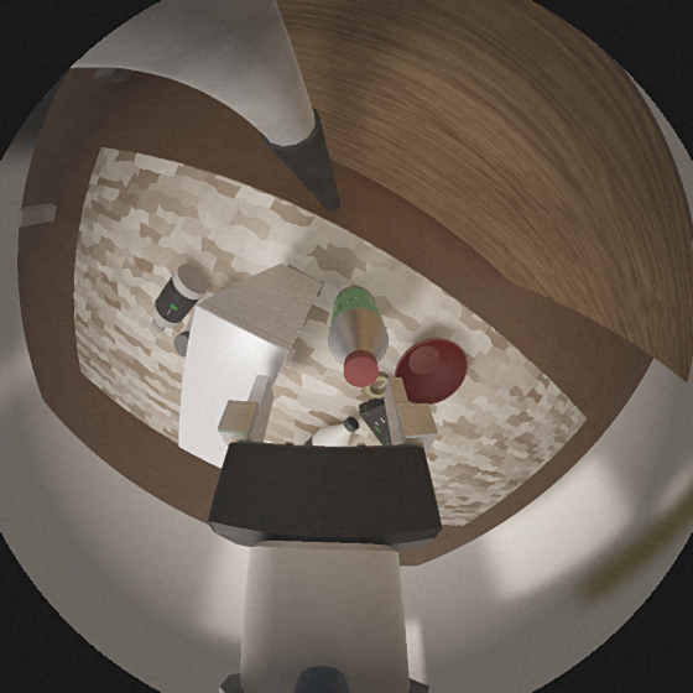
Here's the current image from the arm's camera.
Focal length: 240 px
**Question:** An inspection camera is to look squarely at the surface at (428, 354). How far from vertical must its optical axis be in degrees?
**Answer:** 1

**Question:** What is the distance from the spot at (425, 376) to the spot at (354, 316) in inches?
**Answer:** 9.8

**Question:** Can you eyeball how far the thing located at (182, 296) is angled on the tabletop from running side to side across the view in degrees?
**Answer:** 36

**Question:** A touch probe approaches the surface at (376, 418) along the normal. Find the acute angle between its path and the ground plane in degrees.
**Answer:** 90

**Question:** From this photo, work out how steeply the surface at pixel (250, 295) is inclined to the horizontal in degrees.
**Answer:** 90

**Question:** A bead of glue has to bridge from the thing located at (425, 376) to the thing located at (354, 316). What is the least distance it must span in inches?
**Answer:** 2.5

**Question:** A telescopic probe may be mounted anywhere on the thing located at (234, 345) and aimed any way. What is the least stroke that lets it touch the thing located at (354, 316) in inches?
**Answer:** 1.1

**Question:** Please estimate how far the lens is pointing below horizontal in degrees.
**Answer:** 65

